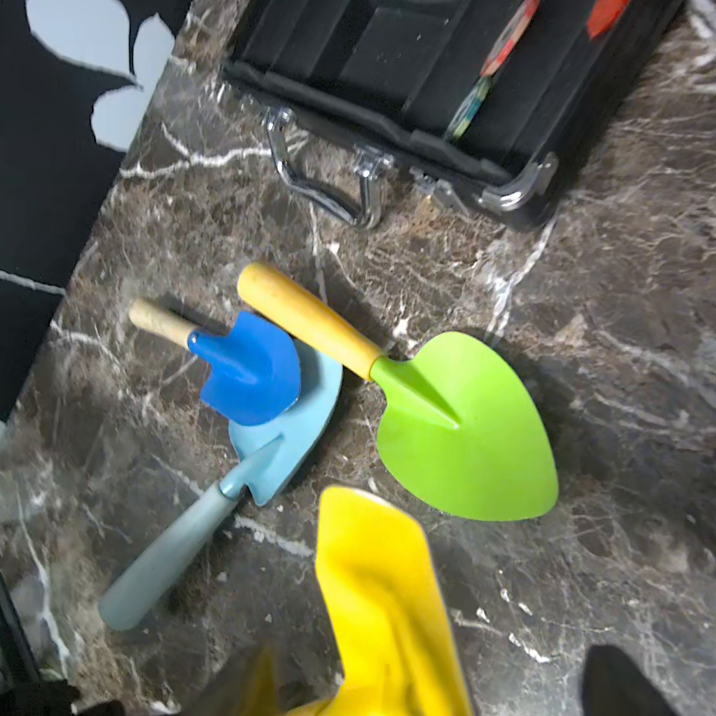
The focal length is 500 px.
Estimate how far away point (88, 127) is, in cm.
51.8
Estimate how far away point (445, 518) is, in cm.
22.6
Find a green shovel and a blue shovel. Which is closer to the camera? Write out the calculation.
Green shovel: at (464, 447), depth ≈ 22.4 cm
Blue shovel: at (273, 447), depth ≈ 28.0 cm
Compare the depths: 22.4 < 28.0
Closer: green shovel
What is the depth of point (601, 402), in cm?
20.0
